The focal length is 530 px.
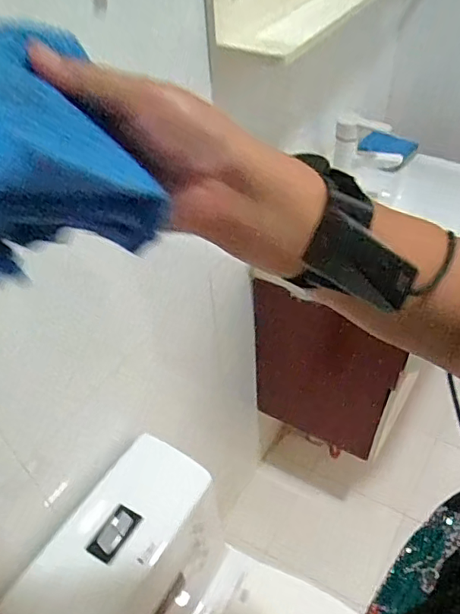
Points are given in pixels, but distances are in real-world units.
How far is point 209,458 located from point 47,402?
0.530 meters

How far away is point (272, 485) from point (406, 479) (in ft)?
1.451

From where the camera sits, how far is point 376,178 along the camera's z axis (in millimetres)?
1348

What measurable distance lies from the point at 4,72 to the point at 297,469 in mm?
1598

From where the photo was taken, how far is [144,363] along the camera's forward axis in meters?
1.596

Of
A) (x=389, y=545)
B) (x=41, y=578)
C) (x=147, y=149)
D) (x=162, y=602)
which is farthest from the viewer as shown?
(x=389, y=545)

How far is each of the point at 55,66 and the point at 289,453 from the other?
156.7 centimetres

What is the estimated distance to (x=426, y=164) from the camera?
4.548 feet

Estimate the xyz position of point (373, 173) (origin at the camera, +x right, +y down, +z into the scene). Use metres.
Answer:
(0.349, -0.317, 1.327)

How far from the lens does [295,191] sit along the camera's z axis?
1.005 feet

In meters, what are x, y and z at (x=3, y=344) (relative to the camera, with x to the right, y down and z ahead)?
(-0.616, 0.108, 1.458)

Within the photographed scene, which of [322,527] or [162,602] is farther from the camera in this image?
[322,527]

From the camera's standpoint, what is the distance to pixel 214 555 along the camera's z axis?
99.9 cm

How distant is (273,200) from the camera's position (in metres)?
0.302

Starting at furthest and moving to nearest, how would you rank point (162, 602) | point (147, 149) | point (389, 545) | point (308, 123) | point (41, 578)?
point (389, 545), point (308, 123), point (162, 602), point (41, 578), point (147, 149)

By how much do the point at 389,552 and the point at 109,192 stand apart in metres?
1.644

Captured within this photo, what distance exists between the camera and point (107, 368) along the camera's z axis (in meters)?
1.572

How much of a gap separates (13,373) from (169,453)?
0.816m

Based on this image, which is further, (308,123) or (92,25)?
(308,123)

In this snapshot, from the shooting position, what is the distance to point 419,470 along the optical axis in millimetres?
1664

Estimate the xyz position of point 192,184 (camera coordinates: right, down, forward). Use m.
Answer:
(-0.019, -0.063, 0.288)

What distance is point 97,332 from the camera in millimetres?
1504

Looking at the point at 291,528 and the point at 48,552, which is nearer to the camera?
the point at 48,552
